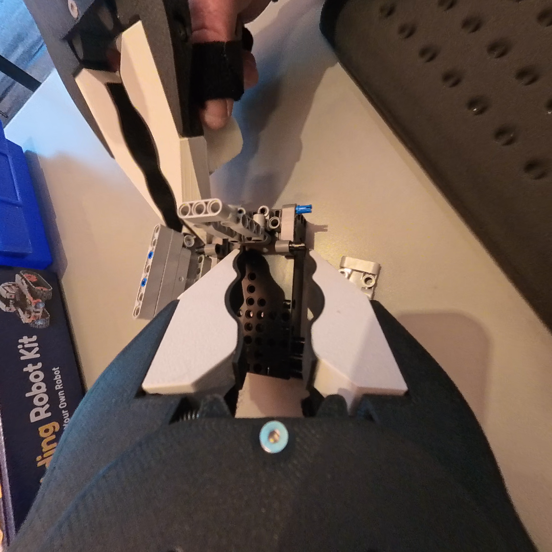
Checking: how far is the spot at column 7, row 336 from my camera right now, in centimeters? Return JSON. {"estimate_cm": 19.6}
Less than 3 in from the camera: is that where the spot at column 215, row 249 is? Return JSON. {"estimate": false}
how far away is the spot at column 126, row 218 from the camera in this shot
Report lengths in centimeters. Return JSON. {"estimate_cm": 23.1}
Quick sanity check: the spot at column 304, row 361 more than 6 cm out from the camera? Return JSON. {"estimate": true}
